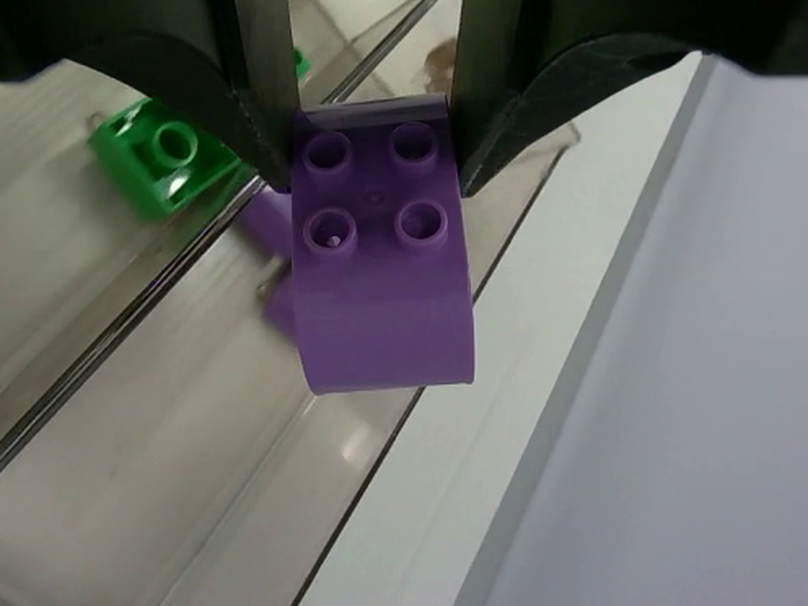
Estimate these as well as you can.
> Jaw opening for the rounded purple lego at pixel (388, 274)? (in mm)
Roughly 32 mm.
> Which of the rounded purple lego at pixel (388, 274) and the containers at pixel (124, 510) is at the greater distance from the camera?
the containers
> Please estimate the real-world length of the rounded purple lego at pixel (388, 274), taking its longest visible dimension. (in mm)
I make the rounded purple lego at pixel (388, 274) about 58 mm.
